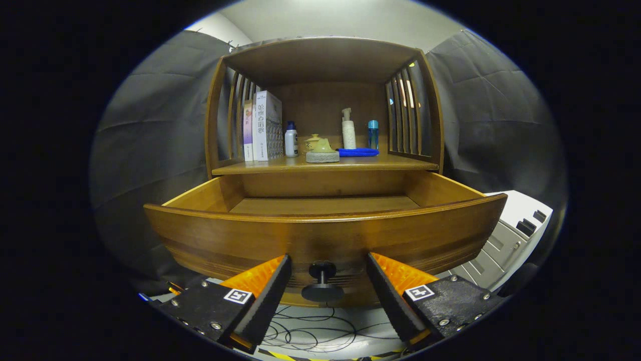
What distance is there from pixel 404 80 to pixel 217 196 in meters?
0.658

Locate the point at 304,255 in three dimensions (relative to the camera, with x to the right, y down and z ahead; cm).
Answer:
(-1.9, 7.4, 14.1)

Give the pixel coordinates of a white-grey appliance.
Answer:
(510, 236)

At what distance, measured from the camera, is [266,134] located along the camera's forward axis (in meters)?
0.431

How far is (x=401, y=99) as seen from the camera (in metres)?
0.425

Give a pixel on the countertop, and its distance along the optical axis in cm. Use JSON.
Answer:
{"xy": [326, 164], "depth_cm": 32.3}

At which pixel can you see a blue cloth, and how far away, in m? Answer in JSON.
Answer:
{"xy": [357, 152], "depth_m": 0.482}

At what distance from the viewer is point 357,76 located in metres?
0.487

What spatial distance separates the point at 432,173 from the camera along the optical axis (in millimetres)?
302

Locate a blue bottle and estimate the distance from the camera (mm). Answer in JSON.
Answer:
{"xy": [373, 134], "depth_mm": 525}

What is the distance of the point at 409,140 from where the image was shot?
0.435 metres

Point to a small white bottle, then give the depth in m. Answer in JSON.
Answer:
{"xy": [291, 141], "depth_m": 0.502}

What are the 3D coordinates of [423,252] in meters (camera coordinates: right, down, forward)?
(0.109, 0.083, 0.144)

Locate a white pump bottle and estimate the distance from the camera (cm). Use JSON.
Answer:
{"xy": [348, 130], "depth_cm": 53.4}

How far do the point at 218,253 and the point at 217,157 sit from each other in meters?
0.300

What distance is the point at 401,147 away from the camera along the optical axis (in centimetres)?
50.9

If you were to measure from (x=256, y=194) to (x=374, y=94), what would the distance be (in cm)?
63.4

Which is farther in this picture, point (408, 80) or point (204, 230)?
point (408, 80)

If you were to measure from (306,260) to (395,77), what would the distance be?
66.7 centimetres

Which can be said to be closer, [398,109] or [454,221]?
[454,221]

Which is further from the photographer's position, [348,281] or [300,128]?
[300,128]

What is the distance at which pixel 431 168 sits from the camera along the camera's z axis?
31.0cm

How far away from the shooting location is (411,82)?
330mm
